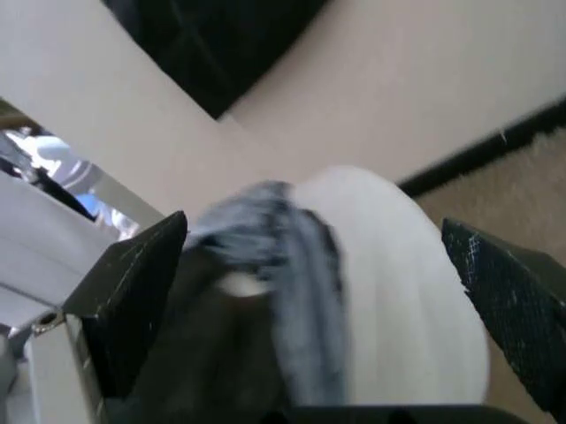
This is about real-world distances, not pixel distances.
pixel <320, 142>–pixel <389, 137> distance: 14 centimetres
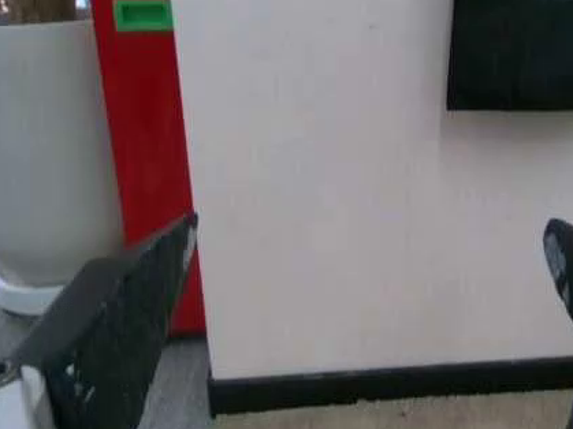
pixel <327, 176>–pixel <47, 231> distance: 58 centimetres
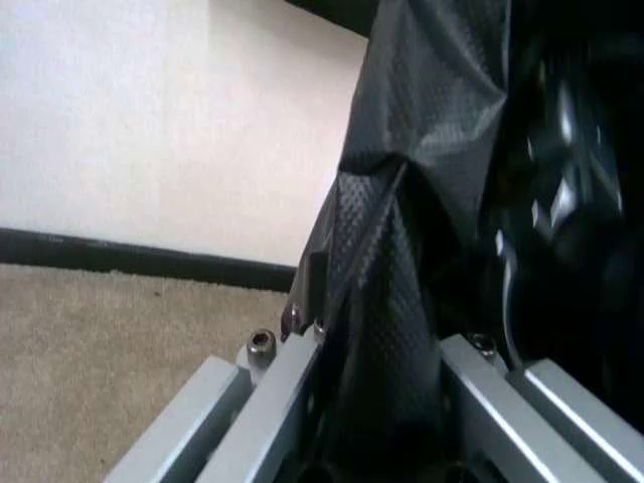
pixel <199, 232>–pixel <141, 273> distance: 12 centimetres
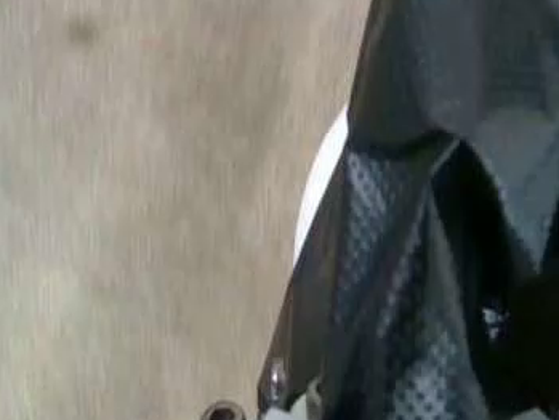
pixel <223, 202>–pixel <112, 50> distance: 13 centimetres
